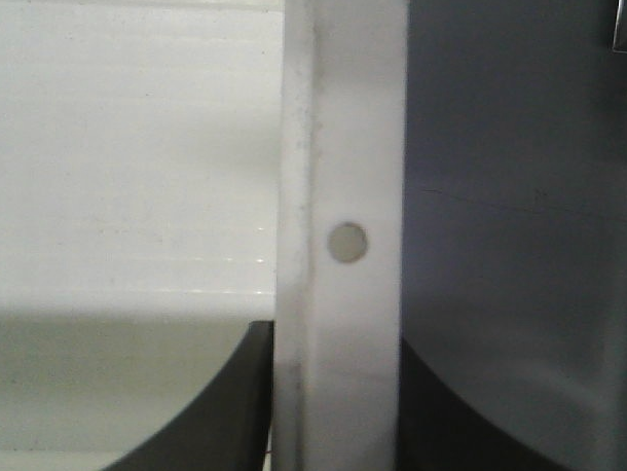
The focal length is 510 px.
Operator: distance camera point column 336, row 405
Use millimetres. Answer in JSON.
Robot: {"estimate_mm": 80}
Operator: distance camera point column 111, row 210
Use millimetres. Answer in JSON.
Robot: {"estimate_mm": 379}
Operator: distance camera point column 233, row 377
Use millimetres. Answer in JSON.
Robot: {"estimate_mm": 91}
